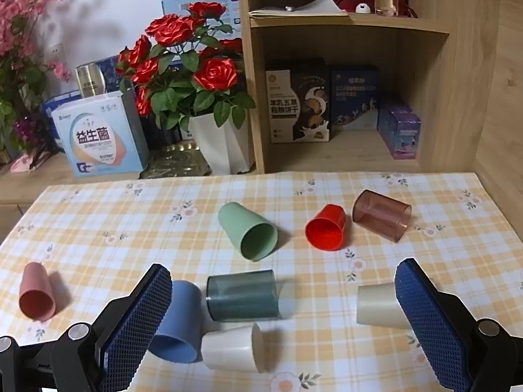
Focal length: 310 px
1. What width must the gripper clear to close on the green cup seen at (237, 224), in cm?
It's about 6.3 centimetres across.
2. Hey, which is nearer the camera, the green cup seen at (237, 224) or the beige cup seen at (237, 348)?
It looks like the beige cup is nearer.
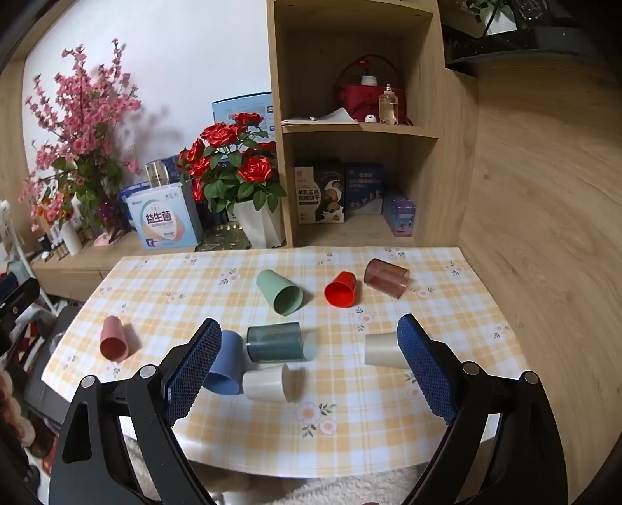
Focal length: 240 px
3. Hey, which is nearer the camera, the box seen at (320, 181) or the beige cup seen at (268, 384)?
It looks like the beige cup is nearer.
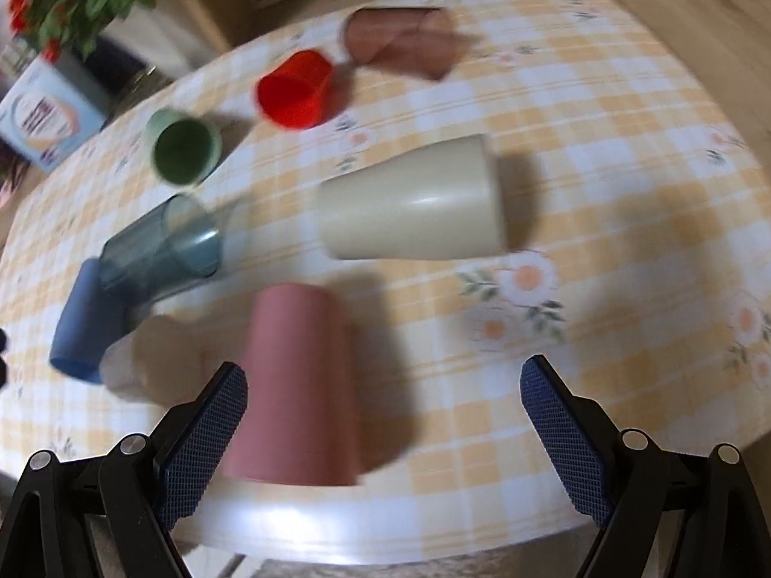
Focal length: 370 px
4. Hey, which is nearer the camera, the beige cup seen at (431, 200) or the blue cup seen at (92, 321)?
It looks like the beige cup is nearer.
